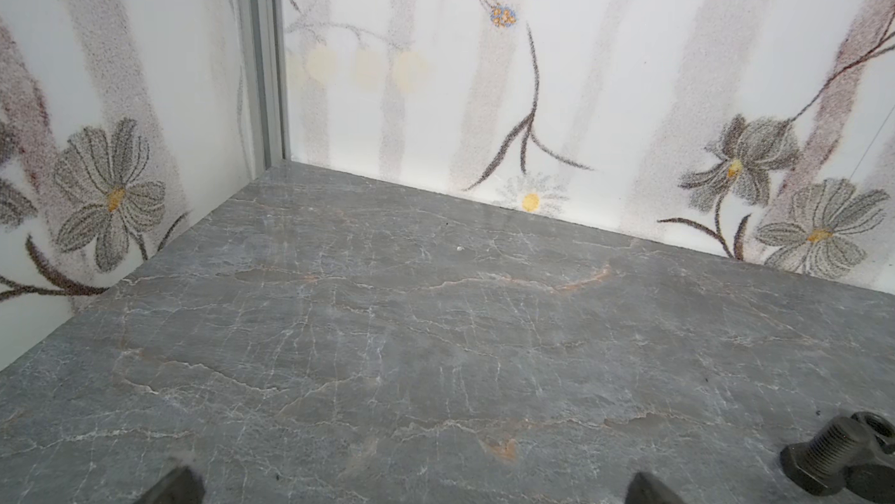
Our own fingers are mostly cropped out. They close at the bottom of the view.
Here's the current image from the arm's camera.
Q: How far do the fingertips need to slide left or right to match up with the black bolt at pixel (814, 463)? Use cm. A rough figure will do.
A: Right 22 cm
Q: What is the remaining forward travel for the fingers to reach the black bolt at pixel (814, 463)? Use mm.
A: Approx. 92 mm
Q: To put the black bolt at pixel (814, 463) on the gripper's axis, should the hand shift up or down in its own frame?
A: Down
